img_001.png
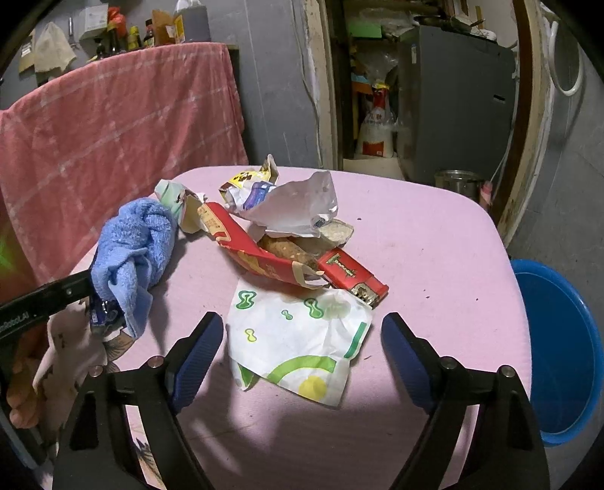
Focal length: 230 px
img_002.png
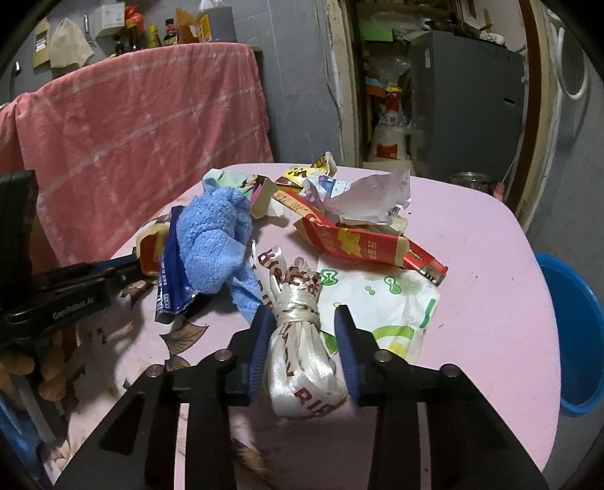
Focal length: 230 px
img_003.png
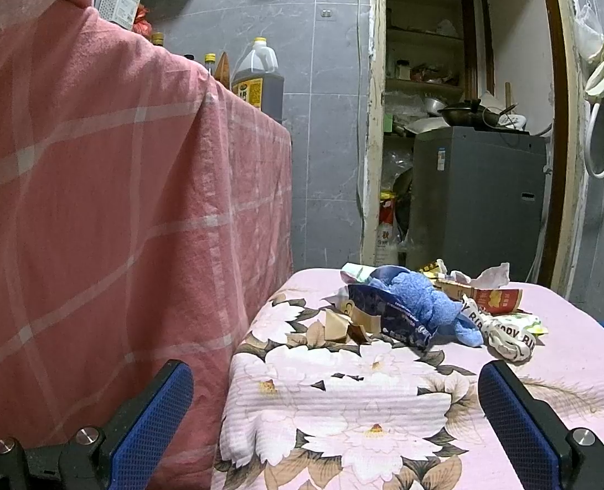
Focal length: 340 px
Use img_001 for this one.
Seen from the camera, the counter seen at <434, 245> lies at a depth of sixteen centimetres.
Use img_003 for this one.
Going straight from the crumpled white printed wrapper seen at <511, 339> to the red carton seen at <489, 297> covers nine centimetres.
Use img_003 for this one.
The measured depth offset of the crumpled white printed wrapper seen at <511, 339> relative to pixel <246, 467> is seven centimetres.
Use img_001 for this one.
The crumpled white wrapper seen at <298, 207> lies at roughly fourteen centimetres from the camera.
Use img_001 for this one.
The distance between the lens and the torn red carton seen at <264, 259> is eleven centimetres.
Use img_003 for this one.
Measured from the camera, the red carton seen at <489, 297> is thirty-five centimetres away.
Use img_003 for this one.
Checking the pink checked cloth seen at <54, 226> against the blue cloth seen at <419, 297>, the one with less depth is the pink checked cloth.
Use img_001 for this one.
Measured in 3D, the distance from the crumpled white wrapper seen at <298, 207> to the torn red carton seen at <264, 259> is four centimetres.
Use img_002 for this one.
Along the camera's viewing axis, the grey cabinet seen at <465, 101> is sixty-four centimetres out.
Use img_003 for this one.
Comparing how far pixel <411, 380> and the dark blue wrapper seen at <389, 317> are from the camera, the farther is the dark blue wrapper seen at <389, 317>.
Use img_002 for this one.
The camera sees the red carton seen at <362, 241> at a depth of thirteen centimetres.
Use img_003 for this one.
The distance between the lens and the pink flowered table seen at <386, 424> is twenty-two centimetres.
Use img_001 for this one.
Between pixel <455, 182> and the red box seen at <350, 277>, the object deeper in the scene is pixel <455, 182>.
